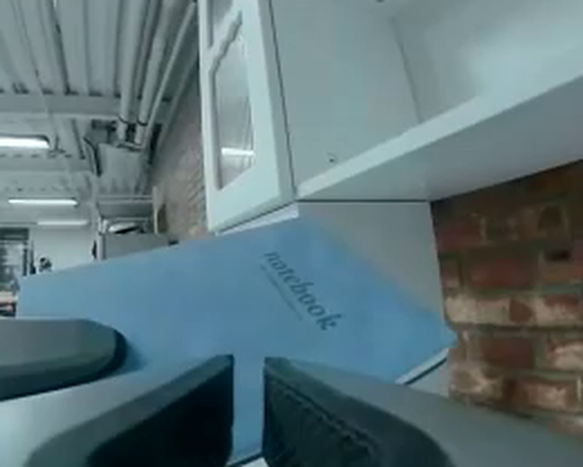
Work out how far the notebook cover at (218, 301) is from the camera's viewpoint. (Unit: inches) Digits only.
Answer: 7.1
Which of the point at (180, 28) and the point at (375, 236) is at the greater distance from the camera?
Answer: point at (180, 28)
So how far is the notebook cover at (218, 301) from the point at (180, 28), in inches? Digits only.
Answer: 74.9
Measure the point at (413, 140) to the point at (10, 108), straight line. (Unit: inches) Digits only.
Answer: 136.8
